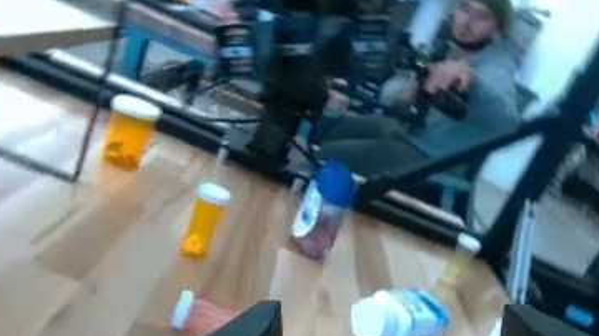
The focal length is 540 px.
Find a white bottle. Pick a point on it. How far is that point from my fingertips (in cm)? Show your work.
Where the fingertips would meet: pixel (402, 329), depth ≈ 11.0 cm
White bottle: pixel (400, 320), depth ≈ 46.3 cm
Forward = object depth − fingertip depth = 46.3 − 11.0 = 35.3 cm
Right of the fingertips ≈ 3.0 cm
Down from the fingertips ≈ 5.3 cm
Total distance = √(forward² + right² + down²) = √(35.3² + 3.0² + 5.3²) = 35.8 cm
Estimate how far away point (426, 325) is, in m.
0.479
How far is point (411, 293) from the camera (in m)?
0.505
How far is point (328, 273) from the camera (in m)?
0.558
